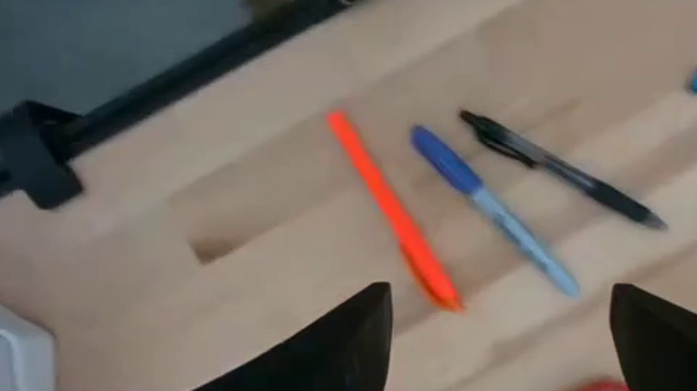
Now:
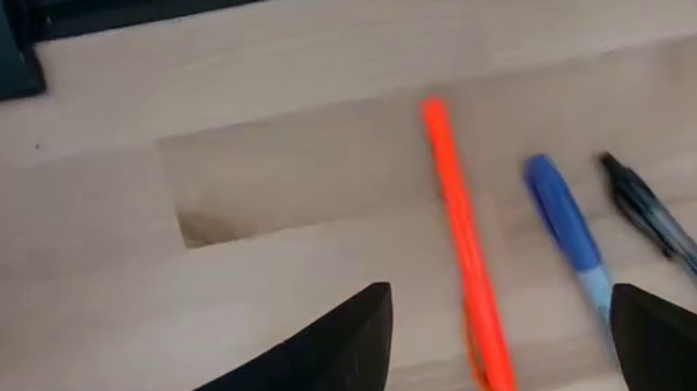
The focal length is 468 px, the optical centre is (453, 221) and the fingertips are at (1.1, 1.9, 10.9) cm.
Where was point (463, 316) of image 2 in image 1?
[405, 255]
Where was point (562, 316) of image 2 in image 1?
[473, 234]
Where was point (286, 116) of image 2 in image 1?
[243, 155]
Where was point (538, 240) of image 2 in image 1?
[438, 184]
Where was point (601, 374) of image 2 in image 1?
[516, 267]
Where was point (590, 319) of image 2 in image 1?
[493, 230]
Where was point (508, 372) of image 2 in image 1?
[449, 285]
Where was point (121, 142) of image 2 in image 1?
[140, 207]
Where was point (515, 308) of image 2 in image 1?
[438, 237]
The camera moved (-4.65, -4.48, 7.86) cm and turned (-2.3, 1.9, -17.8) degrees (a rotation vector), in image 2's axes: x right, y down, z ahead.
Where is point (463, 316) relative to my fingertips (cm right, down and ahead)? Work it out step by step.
In image 1: (405, 255)
Lens distortion: small
Without the rotation = (405, 255) rotated by (2.3, -1.9, 17.8) degrees = (384, 218)
Shift in y = 218 - 316 = -98 px
Pixels from centre = 218 - 221 = -3 px
Depth = (focal length * move down - pixels from centre * move ahead) / shift = (468 * (-4.48) - (-3) * 7.86) / (-98) = (-2096.64 - (-23.58)) / (-98) = -2073.06 / (-98) = 21.2 cm
Right of the camera = (x - centre x) * depth / focal length = (463 - 453) * 21.2 / 468 = 0.5 cm
Down from the camera = (y - centre y) * depth / focal length = (316 - 221) * 21.2 / 468 = 4.3 cm
From the fingertips = (right, down, depth) - fingertips = (0.5, 4.3, 21.2) - (1.1, 1.9, 10.9) = (-0.6, 2.4, 10.3) cm
Between the fingers? no
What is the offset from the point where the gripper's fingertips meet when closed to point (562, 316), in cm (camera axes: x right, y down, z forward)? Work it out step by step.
In image 1: (473, 234)
Lens distortion: small
Without the rotation = (473, 234) rotated by (2.3, -1.9, 17.8) degrees = (456, 219)
Shift in x = 456 - 562 = -106 px
Pixels from centre = 456 - 453 = 3 px
Depth = (focal length * move right - pixels from centre * move ahead) / shift = (468 * (-4.65) - 3 * 7.86) / (-106) = (-2176.2 - 23.58) / (-106) = -2199.78 / (-106) = 20.8 cm
Right of the camera = (x - centre x) * depth / focal length = (562 - 453) * 20.8 / 468 = 4.8 cm
Down from the camera = (y - centre y) * depth / focal length = (316 - 221) * 20.8 / 468 = 4.2 cm
From the fingertips = (right, down, depth) - fingertips = (4.8, 4.2, 20.8) - (1.1, 1.9, 10.9) = (3.7, 2.3, 9.9) cm
Between the fingers? no
